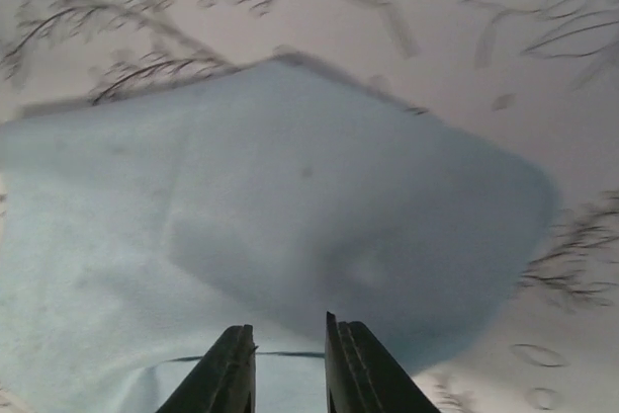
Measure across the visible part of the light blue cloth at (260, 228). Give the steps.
Actual size ≈ 7.4 cm
Edge pixels: (228, 76), (287, 352)
Size in pixels = sqrt((287 - 228)^2 + (352 - 76)^2) = 282 px
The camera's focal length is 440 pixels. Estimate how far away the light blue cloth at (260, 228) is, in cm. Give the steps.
Depth = focal length * actual size / size in pixels = 440 * 7.4 / 282 = 11.5 cm
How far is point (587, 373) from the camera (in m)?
0.100
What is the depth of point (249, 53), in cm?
10.7
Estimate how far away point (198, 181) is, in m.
0.117
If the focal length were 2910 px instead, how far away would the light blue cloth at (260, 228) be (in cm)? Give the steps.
Depth = focal length * actual size / size in pixels = 2910 * 7.4 / 282 = 76.4 cm
